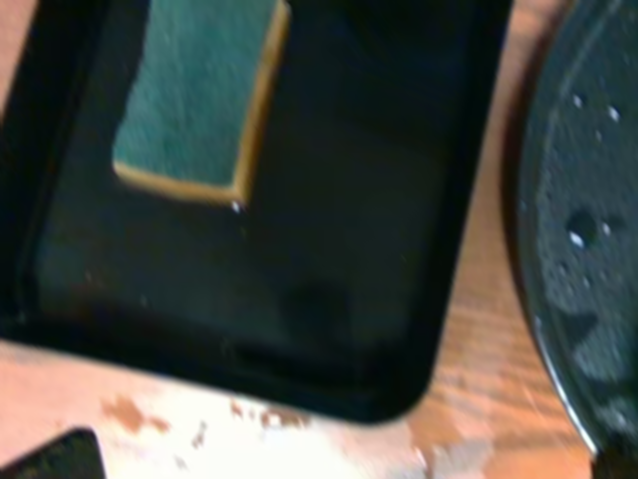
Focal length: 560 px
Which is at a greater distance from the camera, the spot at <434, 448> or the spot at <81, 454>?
spot at <434, 448>
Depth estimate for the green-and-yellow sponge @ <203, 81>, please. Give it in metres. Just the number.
0.238
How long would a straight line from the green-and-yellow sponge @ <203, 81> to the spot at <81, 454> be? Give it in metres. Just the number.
0.180
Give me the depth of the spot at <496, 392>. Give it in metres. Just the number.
0.250
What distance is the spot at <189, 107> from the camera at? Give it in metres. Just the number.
0.236
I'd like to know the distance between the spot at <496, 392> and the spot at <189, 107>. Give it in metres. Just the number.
0.185
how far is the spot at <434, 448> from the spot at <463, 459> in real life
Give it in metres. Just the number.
0.014
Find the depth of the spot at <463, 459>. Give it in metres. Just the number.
0.247
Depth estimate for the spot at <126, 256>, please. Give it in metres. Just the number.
0.254
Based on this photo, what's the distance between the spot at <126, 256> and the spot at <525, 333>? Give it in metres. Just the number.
0.186
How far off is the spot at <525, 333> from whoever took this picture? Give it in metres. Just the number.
0.253
